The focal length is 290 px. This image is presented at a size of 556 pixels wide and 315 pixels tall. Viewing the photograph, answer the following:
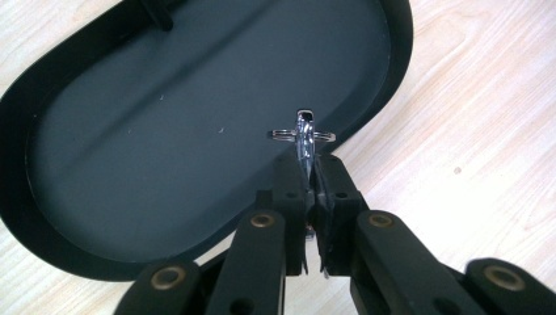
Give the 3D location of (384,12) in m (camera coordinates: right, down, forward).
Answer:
(0.085, -0.116, 0.227)

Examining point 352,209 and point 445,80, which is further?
point 445,80

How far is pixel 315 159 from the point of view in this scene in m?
0.109

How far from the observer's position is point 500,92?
24.4 centimetres

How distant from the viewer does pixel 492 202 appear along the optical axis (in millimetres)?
243

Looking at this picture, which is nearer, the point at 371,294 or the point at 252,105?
the point at 371,294

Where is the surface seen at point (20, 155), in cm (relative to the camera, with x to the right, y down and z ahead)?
(-17.4, -0.2, 19.1)

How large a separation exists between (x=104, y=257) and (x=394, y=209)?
0.725ft

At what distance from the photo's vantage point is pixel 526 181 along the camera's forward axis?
0.248 m

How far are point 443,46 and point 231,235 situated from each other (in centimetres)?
23.0

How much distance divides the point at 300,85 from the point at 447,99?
12.6cm

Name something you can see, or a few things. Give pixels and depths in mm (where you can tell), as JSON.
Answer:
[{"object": "small metal ring", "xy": [302, 135]}, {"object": "black oval tray", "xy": [133, 163], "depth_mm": 203}]

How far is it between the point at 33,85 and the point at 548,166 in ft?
1.341

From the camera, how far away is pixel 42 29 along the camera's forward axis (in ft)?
0.640

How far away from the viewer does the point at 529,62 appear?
24.7 centimetres

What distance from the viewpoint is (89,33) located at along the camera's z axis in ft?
0.589

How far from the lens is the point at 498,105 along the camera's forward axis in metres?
0.244

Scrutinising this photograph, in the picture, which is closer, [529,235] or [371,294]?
[371,294]
